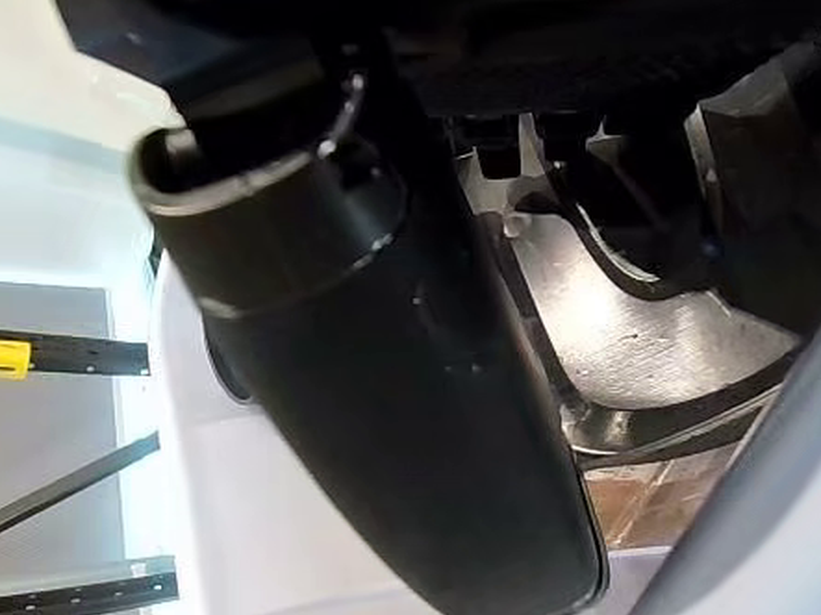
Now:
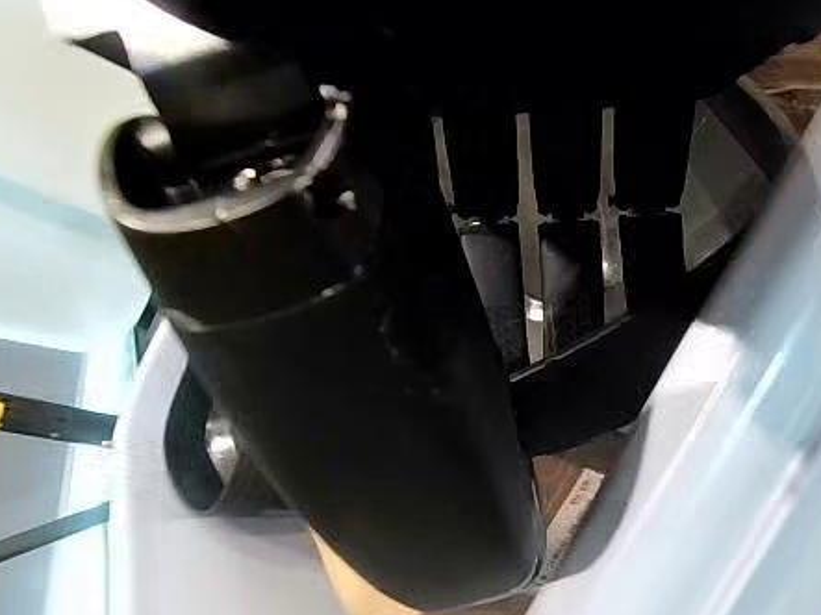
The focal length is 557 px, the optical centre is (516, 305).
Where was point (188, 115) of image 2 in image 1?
on the gripper
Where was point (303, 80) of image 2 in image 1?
on the gripper
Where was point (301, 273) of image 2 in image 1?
on the gripper
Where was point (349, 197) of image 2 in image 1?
on the gripper
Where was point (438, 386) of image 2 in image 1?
on the gripper
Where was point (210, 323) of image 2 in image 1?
on the gripper
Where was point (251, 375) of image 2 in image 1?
on the gripper
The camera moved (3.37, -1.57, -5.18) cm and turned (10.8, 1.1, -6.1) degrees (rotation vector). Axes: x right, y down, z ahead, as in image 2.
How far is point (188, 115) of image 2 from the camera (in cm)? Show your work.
In image 1: it moves with the camera, so can't triangulate
Depth ≈ 5.3 cm
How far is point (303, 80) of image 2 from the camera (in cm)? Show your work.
In image 1: it moves with the camera, so can't triangulate
Depth ≈ 5.3 cm
